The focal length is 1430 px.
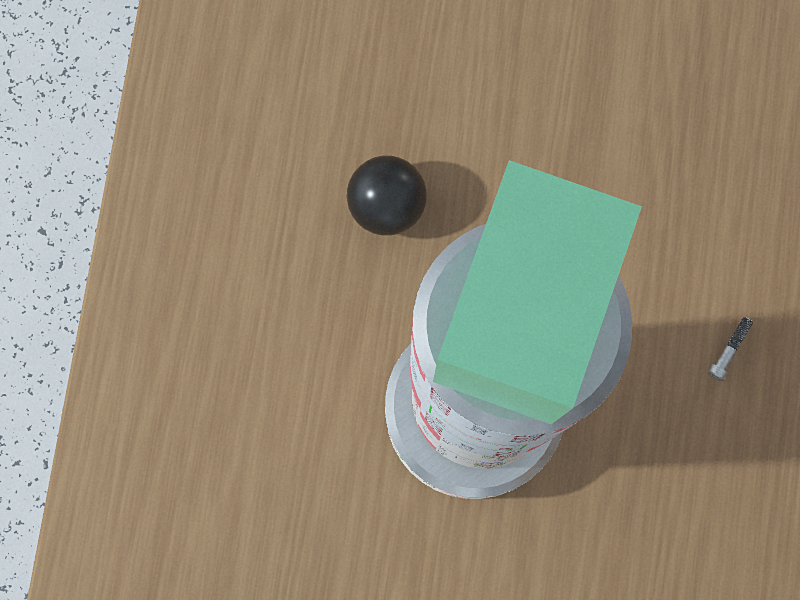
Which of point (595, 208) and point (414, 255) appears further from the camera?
point (414, 255)

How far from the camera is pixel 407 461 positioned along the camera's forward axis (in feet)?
2.175

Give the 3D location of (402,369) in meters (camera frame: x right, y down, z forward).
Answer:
(0.001, 0.033, 0.667)

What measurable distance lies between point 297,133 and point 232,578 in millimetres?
223

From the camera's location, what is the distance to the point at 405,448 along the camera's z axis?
0.661m

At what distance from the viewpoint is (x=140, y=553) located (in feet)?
2.257

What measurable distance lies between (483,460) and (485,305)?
0.231 metres

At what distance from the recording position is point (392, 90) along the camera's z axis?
72.6 centimetres

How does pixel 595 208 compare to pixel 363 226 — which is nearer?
pixel 595 208

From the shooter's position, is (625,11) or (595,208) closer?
(595,208)

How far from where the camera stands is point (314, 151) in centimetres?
72.1

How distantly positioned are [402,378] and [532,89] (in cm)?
16.9

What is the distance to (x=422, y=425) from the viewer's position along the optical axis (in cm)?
62.0

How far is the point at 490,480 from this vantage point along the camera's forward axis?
2.161 ft

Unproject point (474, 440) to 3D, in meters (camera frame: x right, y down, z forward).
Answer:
(0.025, 0.047, 0.478)

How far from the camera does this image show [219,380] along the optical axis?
2.302 ft
